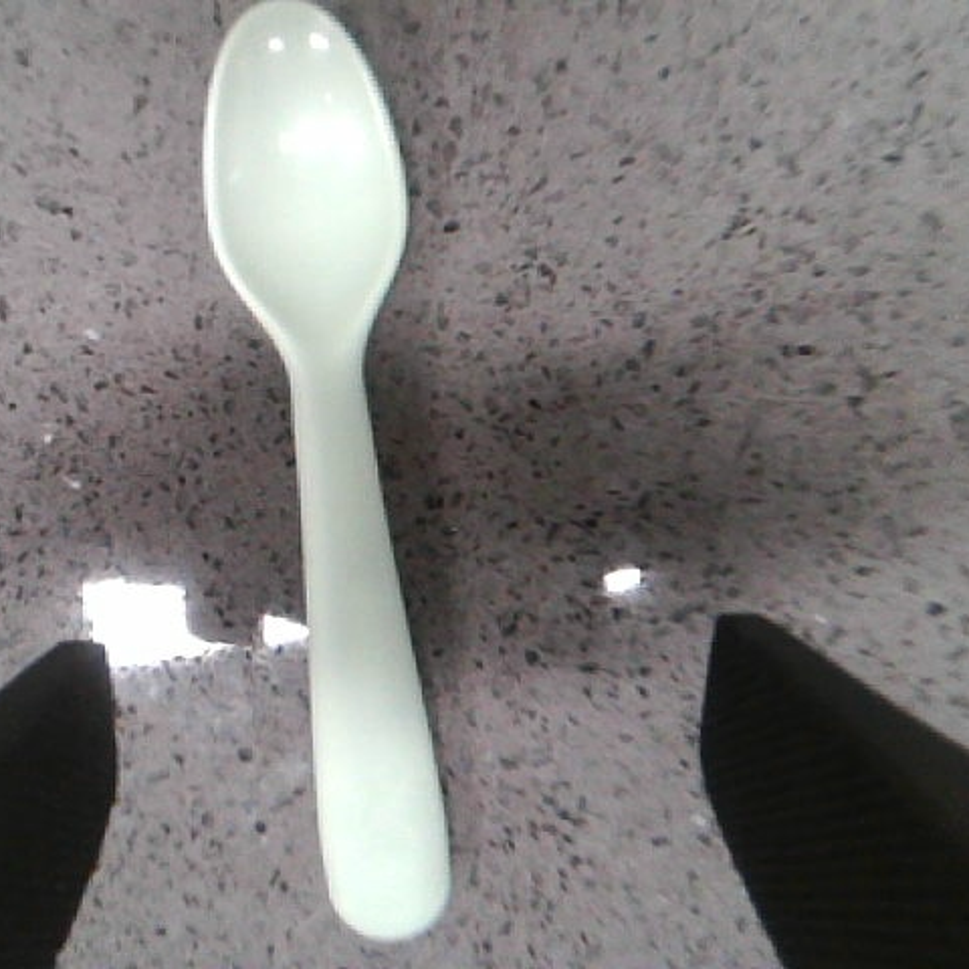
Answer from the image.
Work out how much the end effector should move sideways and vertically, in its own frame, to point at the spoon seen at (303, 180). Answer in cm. left by 1.6cm, then up by 5.2cm
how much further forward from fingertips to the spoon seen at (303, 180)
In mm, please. approx. 63mm
